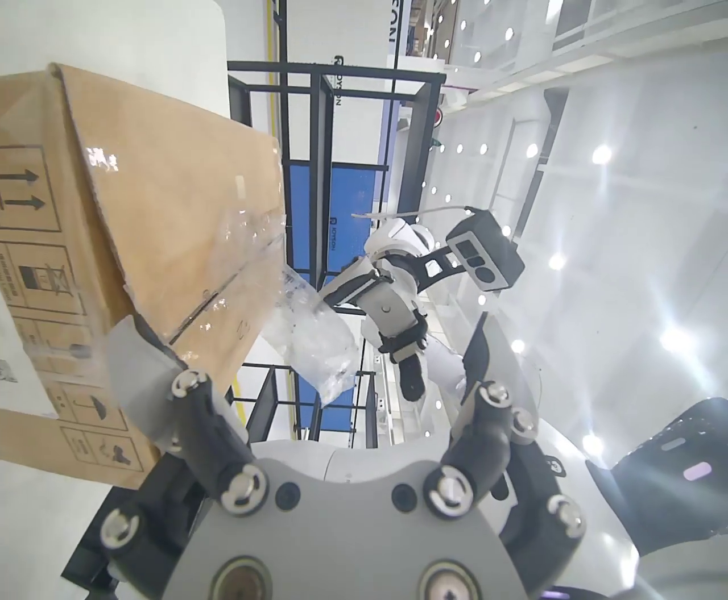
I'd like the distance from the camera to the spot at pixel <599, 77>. About 3.050 m
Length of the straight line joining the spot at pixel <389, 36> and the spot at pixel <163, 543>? About 3.297 m
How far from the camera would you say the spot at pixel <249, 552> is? About 0.046 m
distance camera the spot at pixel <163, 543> About 0.060 m
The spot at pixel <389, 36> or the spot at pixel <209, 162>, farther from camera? The spot at pixel <389, 36>
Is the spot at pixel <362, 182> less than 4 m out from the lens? Yes
